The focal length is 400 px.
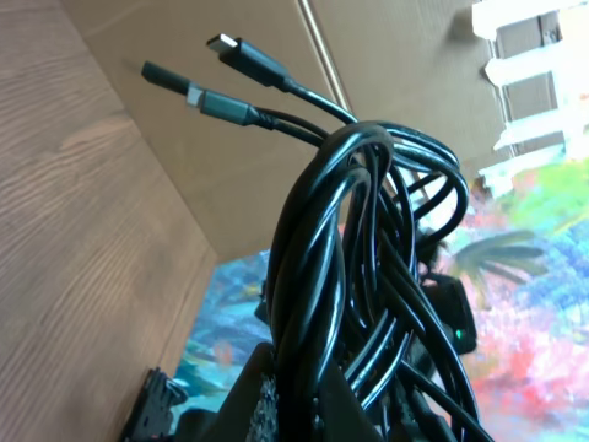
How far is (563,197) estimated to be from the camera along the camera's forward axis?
0.944m

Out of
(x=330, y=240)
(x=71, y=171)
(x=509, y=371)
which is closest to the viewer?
(x=330, y=240)

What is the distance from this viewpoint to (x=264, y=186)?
0.951m

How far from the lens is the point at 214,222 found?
1.004m

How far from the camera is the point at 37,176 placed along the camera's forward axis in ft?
1.924

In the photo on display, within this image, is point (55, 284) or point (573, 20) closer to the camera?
point (55, 284)

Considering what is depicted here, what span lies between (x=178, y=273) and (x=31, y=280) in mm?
343

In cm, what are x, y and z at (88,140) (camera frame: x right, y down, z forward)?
(-36.9, -14.5, 71.8)

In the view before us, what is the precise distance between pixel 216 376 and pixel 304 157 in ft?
2.654

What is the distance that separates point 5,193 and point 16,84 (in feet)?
0.627

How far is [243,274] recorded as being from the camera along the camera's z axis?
108.8 cm

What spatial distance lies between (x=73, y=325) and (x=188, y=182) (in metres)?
0.461

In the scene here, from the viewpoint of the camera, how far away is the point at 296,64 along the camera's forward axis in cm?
81.2

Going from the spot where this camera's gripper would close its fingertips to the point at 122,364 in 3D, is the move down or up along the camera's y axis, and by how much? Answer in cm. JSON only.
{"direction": "down", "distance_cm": 18.9}

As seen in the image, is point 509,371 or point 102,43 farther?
point 509,371

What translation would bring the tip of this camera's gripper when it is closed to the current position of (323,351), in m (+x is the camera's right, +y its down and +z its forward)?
(0.006, -0.007, -0.013)

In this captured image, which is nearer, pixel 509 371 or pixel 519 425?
pixel 509 371

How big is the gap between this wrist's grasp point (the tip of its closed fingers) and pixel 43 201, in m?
0.611

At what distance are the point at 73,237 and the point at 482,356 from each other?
119.5 centimetres

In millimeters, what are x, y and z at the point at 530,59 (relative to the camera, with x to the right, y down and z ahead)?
(475, -324, 788)

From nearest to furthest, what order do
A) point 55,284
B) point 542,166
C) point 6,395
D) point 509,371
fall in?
point 6,395, point 55,284, point 542,166, point 509,371

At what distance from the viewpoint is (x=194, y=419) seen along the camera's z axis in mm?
520

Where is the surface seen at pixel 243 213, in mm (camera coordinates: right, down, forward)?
(-125, -20, 989)

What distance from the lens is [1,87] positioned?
0.577m

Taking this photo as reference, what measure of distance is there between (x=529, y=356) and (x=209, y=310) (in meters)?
0.999

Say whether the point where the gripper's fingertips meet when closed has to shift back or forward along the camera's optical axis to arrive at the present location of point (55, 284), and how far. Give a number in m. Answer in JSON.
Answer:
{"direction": "forward", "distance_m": 0.461}

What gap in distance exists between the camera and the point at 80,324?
571 mm
